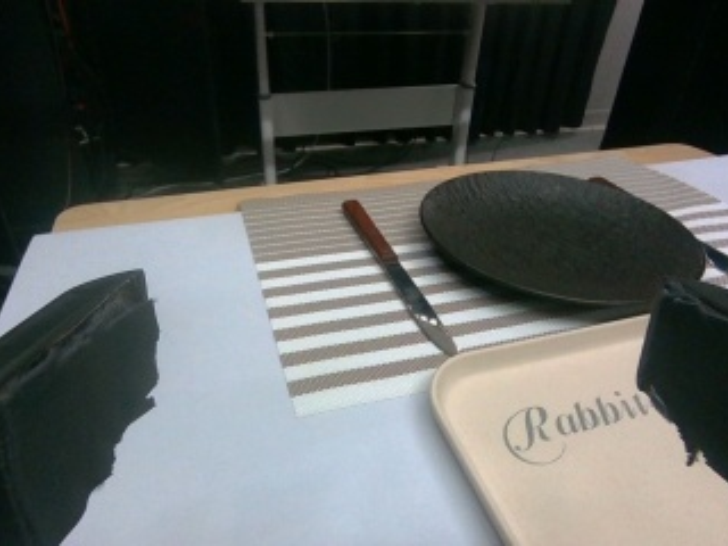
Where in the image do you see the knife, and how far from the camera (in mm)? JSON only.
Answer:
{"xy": [394, 274], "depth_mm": 354}

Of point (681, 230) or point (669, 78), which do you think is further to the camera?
point (669, 78)

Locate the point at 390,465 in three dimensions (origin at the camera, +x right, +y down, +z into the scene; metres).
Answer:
(0.012, 0.090, 0.230)

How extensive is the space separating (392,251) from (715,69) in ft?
4.63

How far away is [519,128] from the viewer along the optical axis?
2584 millimetres

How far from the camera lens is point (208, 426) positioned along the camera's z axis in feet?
0.80

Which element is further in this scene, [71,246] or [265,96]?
[265,96]

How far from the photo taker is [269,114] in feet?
5.54

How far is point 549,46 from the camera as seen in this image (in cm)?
237.4

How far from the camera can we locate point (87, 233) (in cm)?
39.7

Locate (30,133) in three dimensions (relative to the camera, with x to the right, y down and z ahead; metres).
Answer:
(-0.822, -0.345, 1.188)

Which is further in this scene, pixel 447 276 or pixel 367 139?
pixel 367 139

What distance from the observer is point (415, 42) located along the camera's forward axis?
2048 millimetres

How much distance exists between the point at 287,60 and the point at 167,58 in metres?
0.49

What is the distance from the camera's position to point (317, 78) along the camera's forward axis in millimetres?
1944

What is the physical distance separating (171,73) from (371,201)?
1397mm

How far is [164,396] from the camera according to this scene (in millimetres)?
257

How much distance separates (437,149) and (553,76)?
2.318 feet
